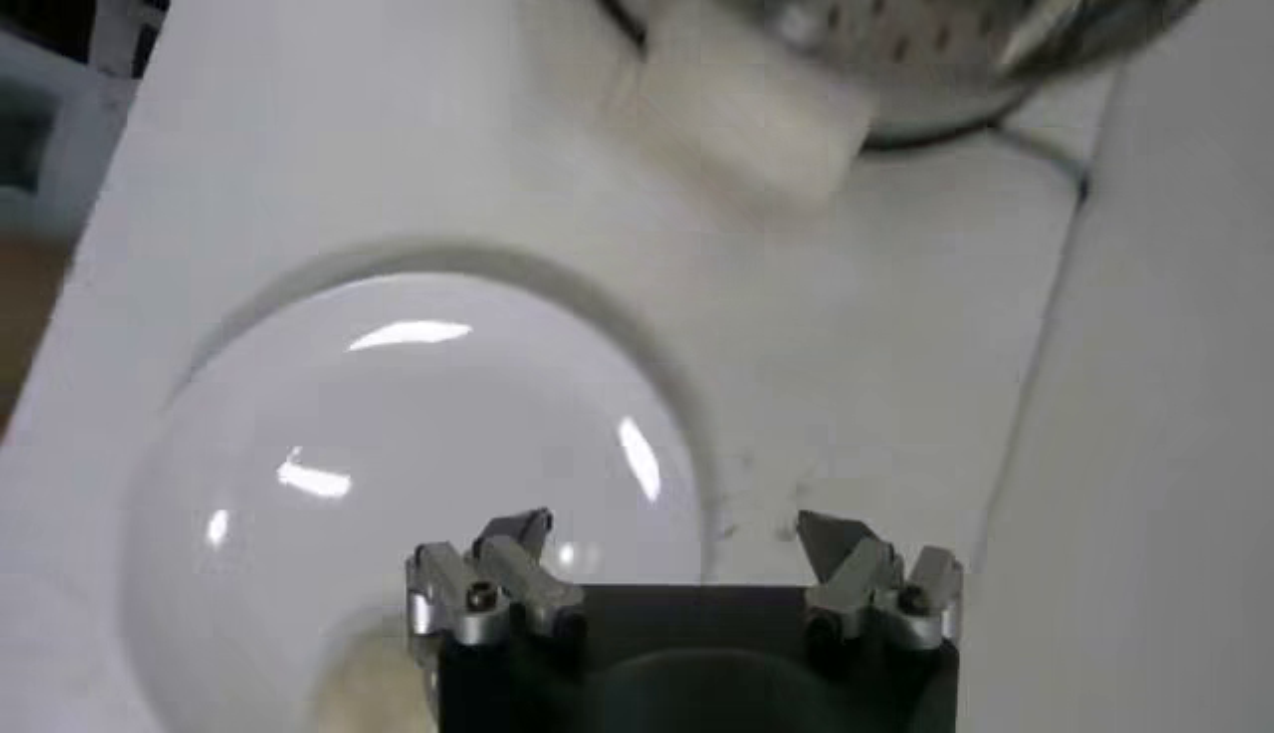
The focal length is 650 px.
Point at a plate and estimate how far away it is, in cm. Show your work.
Pixel: (423, 405)
Edge pixels: (125, 577), (649, 386)
Span in pixels = √((649 - 125)² + (577 - 386)²) = 558 px
Actual span ≈ 30.2 cm
Depth = focal length · actual span / span in pixels = 650 · 30.2 / 558 = 35.2 cm
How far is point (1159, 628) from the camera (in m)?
0.351
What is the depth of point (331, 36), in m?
0.374
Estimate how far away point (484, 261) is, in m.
0.395
